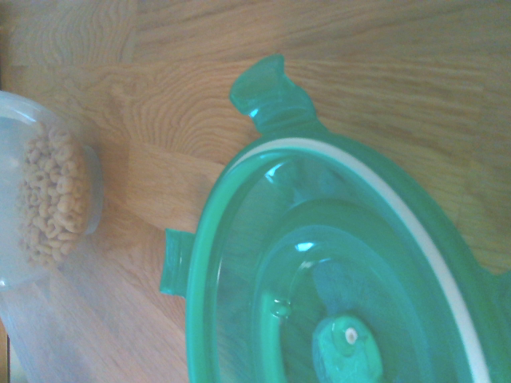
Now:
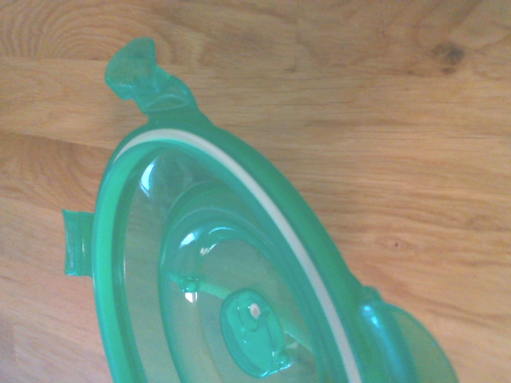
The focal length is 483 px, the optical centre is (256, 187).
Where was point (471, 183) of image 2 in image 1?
out of view
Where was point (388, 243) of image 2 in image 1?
out of view
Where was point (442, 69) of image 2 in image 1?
out of view
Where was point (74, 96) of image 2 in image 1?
[195, 198]
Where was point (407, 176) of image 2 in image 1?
out of view
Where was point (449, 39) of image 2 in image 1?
out of view
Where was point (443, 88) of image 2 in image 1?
out of view
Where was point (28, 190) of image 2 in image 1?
[144, 281]
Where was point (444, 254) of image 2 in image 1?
out of view
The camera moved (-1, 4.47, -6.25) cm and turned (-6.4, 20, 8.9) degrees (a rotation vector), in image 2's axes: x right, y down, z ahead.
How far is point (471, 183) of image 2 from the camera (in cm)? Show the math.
Same point in image 1: out of view, so can't triangulate
Depth ≈ 18.5 cm
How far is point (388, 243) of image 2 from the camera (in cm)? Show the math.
Same point in image 1: out of view, so can't triangulate
Depth ≈ 20.8 cm
